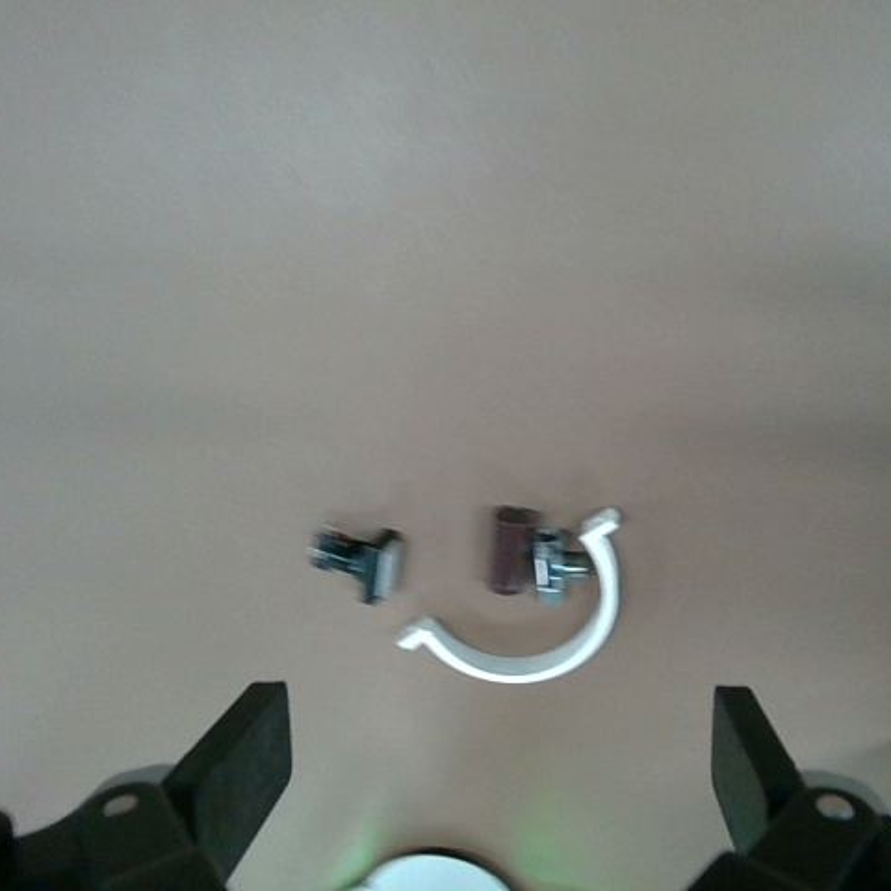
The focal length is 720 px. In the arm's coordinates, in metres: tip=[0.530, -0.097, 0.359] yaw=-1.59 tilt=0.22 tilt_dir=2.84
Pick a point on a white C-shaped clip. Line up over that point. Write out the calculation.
White C-shaped clip: at (426, 632)
Going straight down, the gripper lands at: (562, 389)
Gap right in the image ≈ -0.109 m
Gap up in the image ≈ -0.191 m
Image right, in the arm's axes = (cos(yaw), sin(yaw)) = (cos(-1.59), sin(-1.59)) = (-0.019, -1.000)
Image up, in the arm's axes = (-sin(yaw), cos(yaw)) = (1.000, -0.019)
Move = gap right × image right + gap up × image up = -0.109 × (-0.019, -1.000) + (-0.191) × (1.000, -0.019) = (-0.189, 0.113) m
Goal = tip + move = (0.530, -0.097) + (-0.189, 0.113) = (0.341, 0.016) m
Length of the move = √((-0.189)² + 0.113²) = 0.220 m
Lined up to begin with (within 0.02 m)? 0.220 ≥ 0.02, so no
